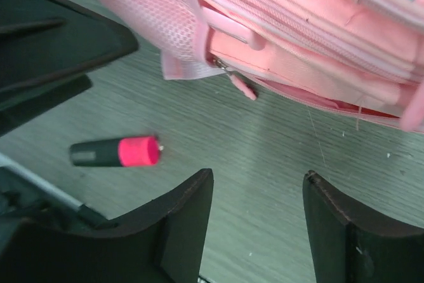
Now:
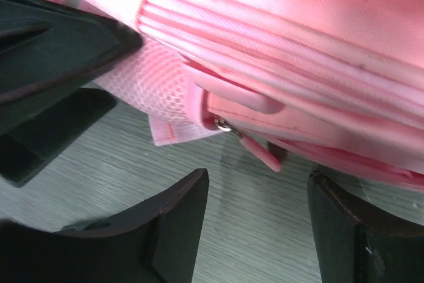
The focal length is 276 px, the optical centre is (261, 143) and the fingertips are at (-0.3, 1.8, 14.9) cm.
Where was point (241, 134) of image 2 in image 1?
[231, 73]
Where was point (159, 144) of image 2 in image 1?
[167, 78]
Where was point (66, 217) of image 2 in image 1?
[74, 138]
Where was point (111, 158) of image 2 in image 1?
[122, 90]
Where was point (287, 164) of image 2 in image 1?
[261, 97]
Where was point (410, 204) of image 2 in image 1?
[340, 134]
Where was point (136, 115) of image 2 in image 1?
[149, 57]
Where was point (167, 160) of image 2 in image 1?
[170, 94]
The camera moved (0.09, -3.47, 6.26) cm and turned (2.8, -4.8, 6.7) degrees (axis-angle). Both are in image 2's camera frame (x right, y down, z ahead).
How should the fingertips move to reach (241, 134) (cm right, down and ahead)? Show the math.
Match in image 1: (231, 73)
Lens distortion: small
Without the rotation = (231, 73) rotated by (-2.8, 4.8, -6.7) degrees = (247, 90)
Shift in y = 90 - 134 = -44 px
Pixels from centre = 90 - 143 = -53 px
Depth = (focal length * move down - pixels from centre * move ahead) / shift = (276 * (-3.47) - (-53) * 6.26) / (-44) = (-957.72 - (-331.78)) / (-44) = -625.94 / (-44) = 14.2 cm
Right of the camera = (x - centre x) * depth / focal length = (241 - 261) * 14.2 / 276 = -1.0 cm
Down from the camera = (y - centre y) * depth / focal length = (134 - 143) * 14.2 / 276 = -0.5 cm
Offset = (right, down, depth) - fingertips = (-1.0, -0.5, 14.2) - (-0.3, 1.8, 14.9) = (-0.7, -2.3, -0.7) cm
Between the fingers? no
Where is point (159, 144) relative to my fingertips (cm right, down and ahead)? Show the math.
Match in image 1: (167, 78)
Lens distortion: small
Without the rotation = (167, 78) rotated by (-2.8, 4.8, -6.7) degrees = (187, 103)
Shift in y = 103 - 144 = -41 px
Pixels from centre = 103 - 143 = -40 px
Depth = (focal length * move down - pixels from centre * move ahead) / shift = (276 * (-3.47) - (-40) * 6.26) / (-41) = (-957.72 - (-250.4)) / (-41) = -707.32 / (-41) = 17.3 cm
Right of the camera = (x - centre x) * depth / focal length = (159 - 261) * 17.3 / 276 = -6.4 cm
Down from the camera = (y - centre y) * depth / focal length = (144 - 143) * 17.3 / 276 = 0.1 cm
Offset = (right, down, depth) - fingertips = (-6.4, 0.1, 17.3) - (-0.3, 1.8, 14.9) = (-6.1, -1.7, 2.4) cm
Between the fingers? no
